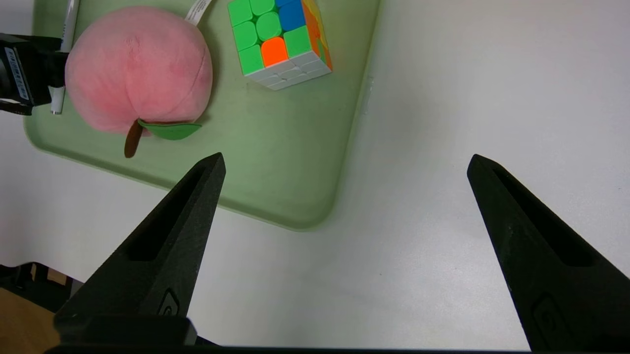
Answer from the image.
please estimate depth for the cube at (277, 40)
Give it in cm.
Approximately 22.1 cm.
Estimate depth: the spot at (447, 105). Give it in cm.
Estimated at 24.7 cm.
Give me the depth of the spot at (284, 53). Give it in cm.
I'd estimate 22.1 cm.
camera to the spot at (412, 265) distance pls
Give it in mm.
Depth: 259 mm.
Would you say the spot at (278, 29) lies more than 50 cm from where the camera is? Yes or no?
no
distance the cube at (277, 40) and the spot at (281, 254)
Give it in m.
Just about 0.181 m.
